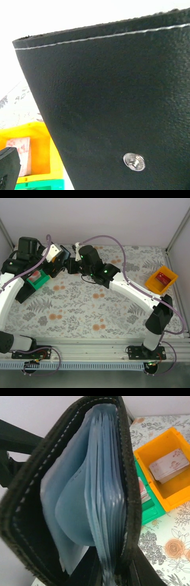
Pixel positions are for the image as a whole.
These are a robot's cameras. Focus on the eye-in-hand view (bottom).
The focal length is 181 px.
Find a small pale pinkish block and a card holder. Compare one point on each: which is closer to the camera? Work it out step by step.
Small pale pinkish block: at (169, 464), depth ≈ 44.9 cm
Card holder: at (60, 513), depth ≈ 7.2 cm
Depths: 7.2 < 44.9
Answer: card holder
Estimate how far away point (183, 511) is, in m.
0.414
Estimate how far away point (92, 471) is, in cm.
6.6
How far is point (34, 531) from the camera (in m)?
0.067
